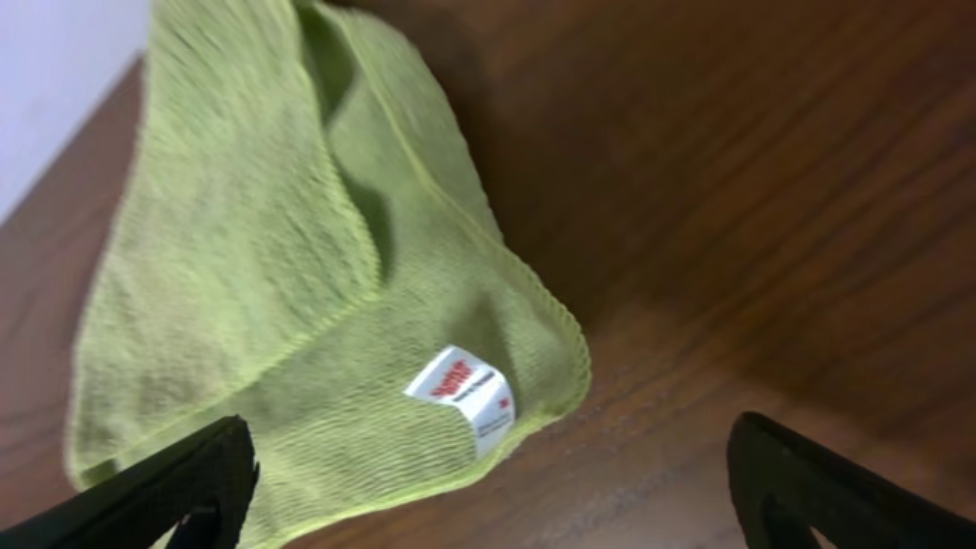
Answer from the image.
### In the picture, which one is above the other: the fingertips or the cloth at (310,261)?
the cloth at (310,261)

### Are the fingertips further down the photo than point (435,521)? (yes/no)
no

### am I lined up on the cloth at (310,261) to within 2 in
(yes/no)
no

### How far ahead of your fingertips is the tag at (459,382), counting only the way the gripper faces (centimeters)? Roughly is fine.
5 cm

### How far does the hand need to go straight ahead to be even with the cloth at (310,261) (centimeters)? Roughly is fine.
9 cm

